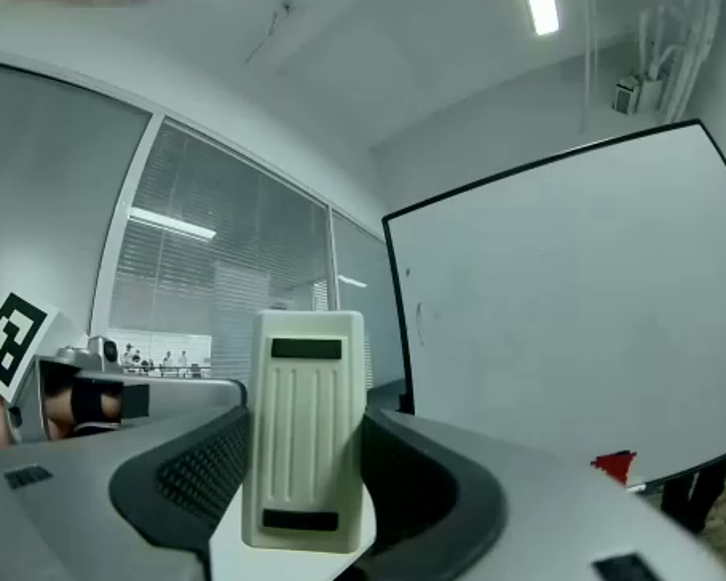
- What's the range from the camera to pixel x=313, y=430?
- 8.8 cm
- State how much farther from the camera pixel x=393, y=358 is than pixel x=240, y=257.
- 103.0 cm
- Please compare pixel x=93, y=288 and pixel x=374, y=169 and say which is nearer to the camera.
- pixel x=93, y=288
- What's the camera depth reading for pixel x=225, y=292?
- 95.2 cm
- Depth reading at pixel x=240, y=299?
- 100.9 cm
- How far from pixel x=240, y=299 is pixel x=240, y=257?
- 21.0 cm
